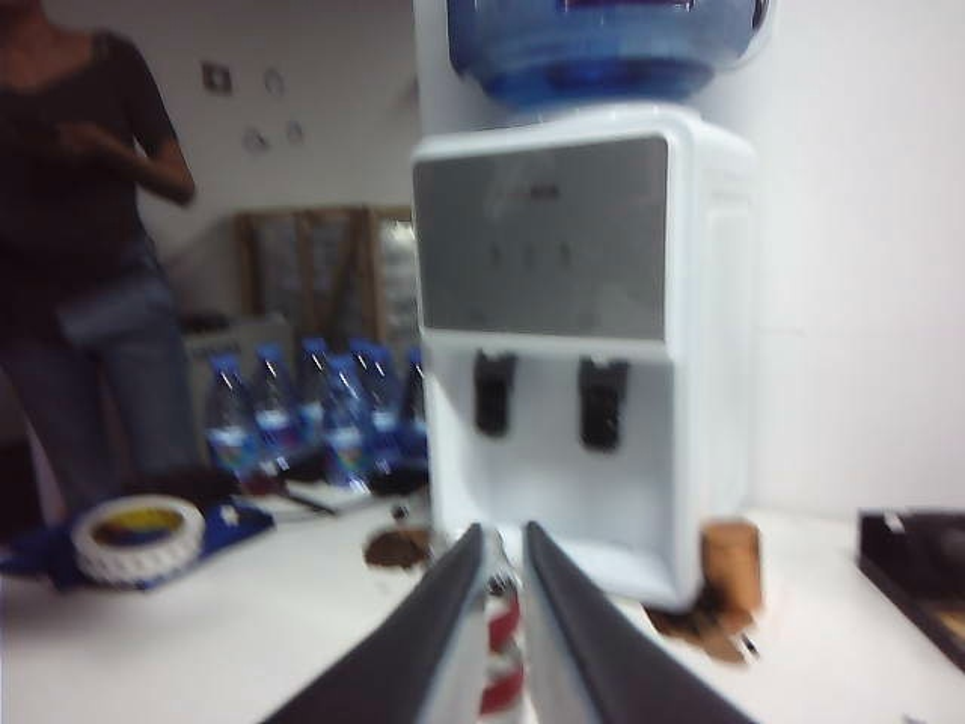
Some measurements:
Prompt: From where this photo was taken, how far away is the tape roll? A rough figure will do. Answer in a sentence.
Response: The tape roll lies at roughly 27 inches from the camera.

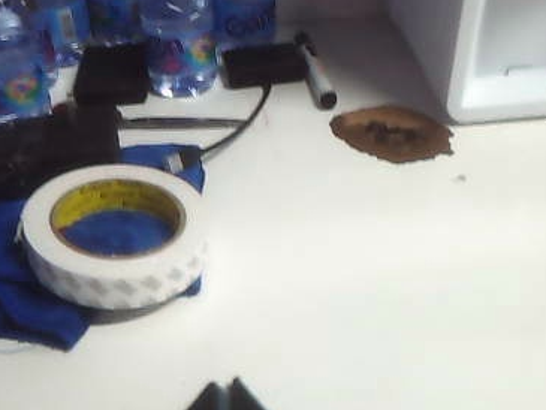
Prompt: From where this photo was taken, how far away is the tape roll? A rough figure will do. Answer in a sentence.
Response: The tape roll lies at roughly 15 inches from the camera.

